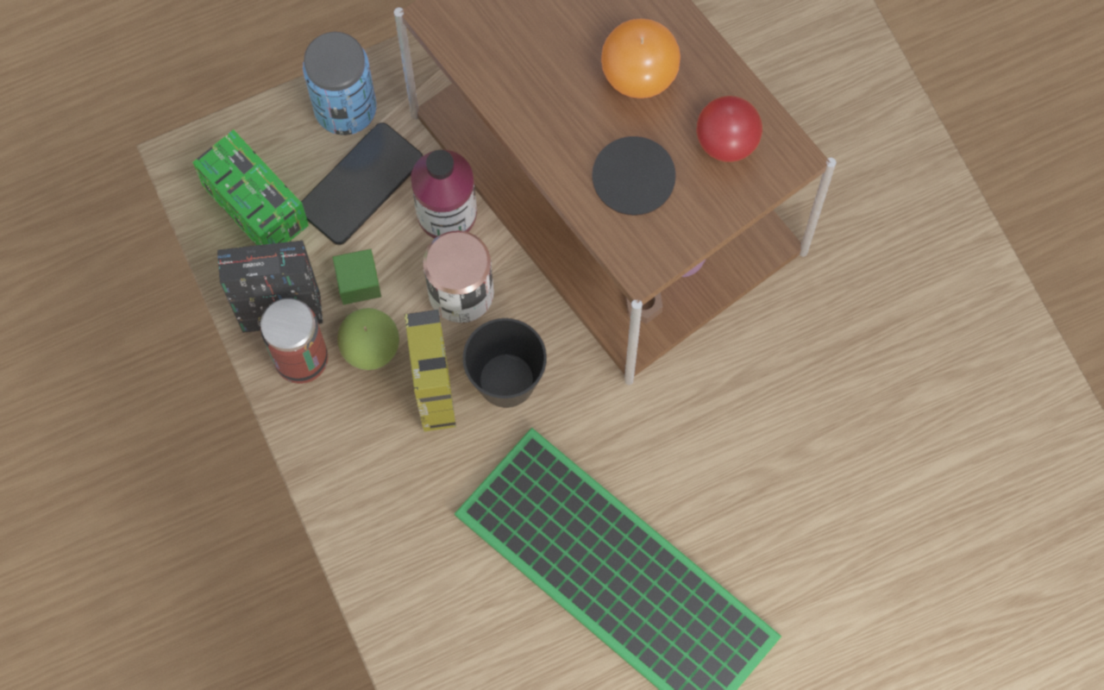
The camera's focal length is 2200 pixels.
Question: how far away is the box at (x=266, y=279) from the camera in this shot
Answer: 7.6 feet

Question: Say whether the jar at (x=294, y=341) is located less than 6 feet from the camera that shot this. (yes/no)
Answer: no

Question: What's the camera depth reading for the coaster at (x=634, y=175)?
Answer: 7.4 feet

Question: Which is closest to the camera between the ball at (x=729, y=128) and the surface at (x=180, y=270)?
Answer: the ball at (x=729, y=128)

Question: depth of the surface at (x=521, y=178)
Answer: 8.3 feet

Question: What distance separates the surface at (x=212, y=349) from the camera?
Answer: 10.6 feet

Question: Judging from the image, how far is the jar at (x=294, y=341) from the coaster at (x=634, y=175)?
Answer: 1.3 feet

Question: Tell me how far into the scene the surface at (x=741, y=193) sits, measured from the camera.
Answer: 7.4 feet

